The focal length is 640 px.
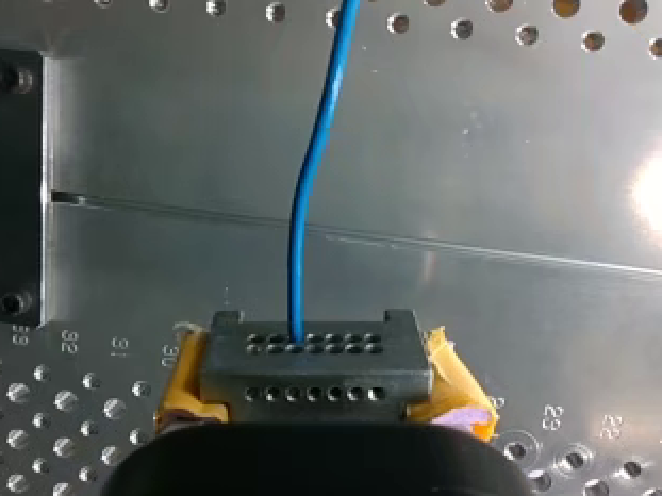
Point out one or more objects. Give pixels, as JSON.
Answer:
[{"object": "blue cable", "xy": [311, 171]}]

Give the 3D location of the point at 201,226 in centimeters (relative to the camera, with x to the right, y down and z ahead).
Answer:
(-4.7, -0.8, 22.9)

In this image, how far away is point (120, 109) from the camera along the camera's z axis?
0.733 ft

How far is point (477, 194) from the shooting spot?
21.7cm

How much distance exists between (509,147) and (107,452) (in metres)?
0.188

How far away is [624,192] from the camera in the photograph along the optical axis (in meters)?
0.212

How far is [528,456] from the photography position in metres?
0.232

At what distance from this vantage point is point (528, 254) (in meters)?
0.219

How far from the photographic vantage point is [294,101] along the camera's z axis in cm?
21.7

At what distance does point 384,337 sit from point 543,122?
119mm

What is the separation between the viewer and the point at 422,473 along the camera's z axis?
2.99 inches

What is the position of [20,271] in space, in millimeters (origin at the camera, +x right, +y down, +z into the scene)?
(-115, 9, 234)

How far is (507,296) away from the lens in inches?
8.75

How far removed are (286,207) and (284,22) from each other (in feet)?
0.200

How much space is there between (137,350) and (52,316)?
1.39 inches

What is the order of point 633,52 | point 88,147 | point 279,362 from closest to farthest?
1. point 279,362
2. point 633,52
3. point 88,147

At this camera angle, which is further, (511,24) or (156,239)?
(156,239)

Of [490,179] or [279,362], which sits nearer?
[279,362]
